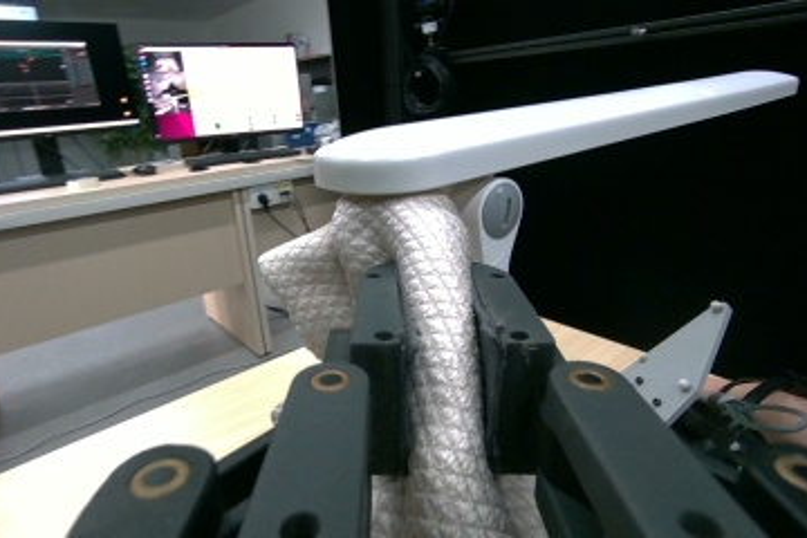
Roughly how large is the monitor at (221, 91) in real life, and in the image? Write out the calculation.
True size ≈ 58.2 cm
Opposite edges: (147, 93), (299, 90)
Apparent size = sqrt((299 - 147)^2 + (93 - 90)^2) = 152 px
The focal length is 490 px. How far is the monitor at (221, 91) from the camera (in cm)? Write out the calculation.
Depth = focal length * true size / apparent size = 490 * 58.2 / 152 = 187.6 cm
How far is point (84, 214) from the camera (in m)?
1.410
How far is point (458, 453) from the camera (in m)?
0.082
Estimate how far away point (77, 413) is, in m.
1.648
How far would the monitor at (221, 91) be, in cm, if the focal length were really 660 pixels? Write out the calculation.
Depth = focal length * true size / apparent size = 660 * 58.2 / 152 = 252.7 cm
